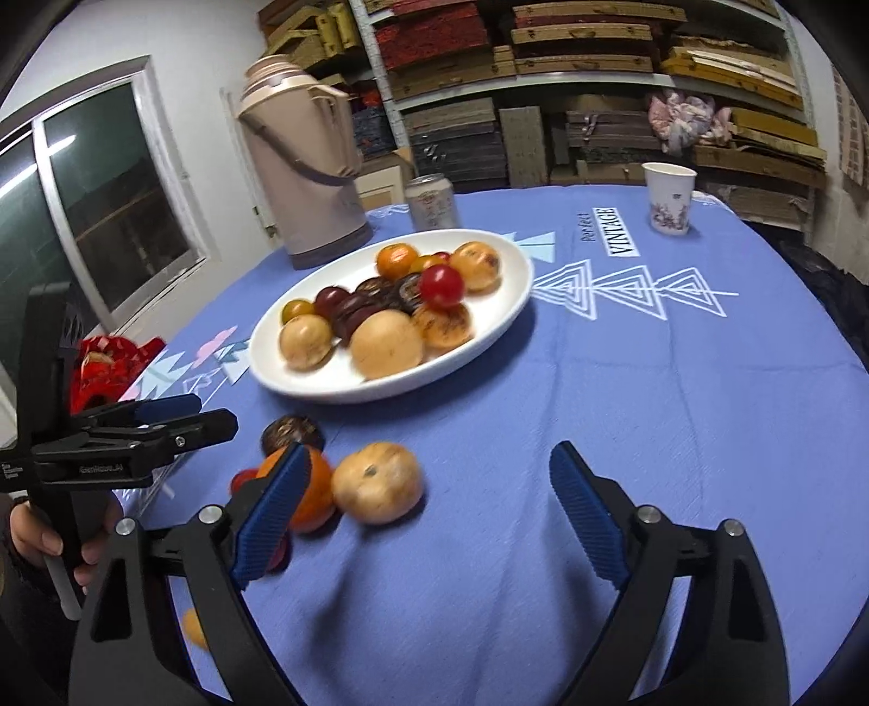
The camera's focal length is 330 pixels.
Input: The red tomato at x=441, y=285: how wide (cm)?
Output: 2.9 centimetres
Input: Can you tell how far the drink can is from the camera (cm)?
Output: 38.8 centimetres
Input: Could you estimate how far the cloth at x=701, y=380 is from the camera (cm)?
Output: 15.9 centimetres
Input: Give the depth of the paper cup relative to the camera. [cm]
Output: 26.9 centimetres
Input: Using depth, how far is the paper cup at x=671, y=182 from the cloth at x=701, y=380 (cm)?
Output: 26.6 centimetres
